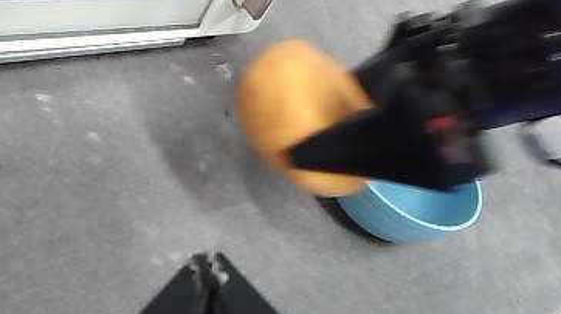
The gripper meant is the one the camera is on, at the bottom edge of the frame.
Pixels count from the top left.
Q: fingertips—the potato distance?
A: I'd put it at 26.4 centimeters.
